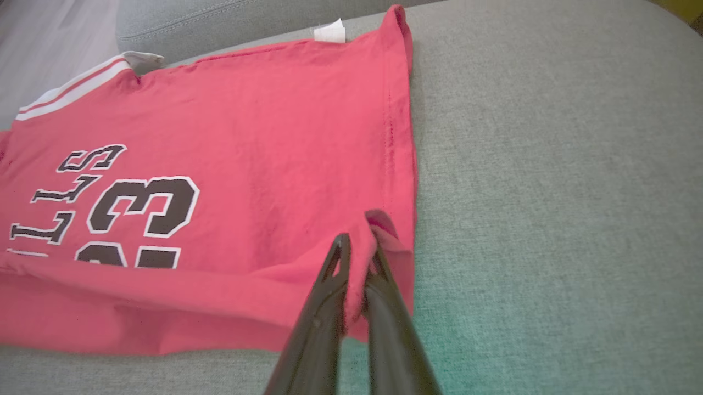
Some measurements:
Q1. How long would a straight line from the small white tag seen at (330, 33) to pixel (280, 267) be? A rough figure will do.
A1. About 20 centimetres.

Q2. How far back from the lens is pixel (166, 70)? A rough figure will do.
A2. About 25 centimetres.

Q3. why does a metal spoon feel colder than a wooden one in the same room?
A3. Metal conducts heat away from your hand faster than wood does.

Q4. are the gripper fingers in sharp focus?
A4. No, they look blurry.

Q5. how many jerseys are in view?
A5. There is one jersey in view.

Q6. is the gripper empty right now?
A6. No, it's pinching fabric.

